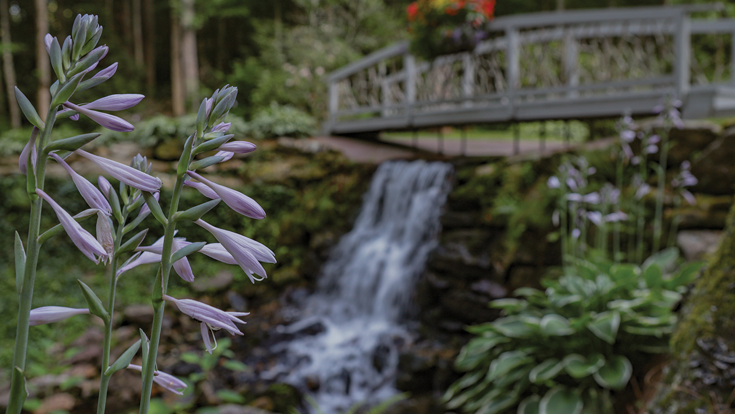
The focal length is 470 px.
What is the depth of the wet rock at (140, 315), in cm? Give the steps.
Opposite edges: (123, 312), (153, 315)
Real size ≈ 39.0 cm
Size in pixels = sqrt((153 - 123)^2 + (315 - 312)^2) = 30 px
Distance from the camera = focal length * real size / size in pixels = 470 * 39.0 / 30 = 611.0 cm
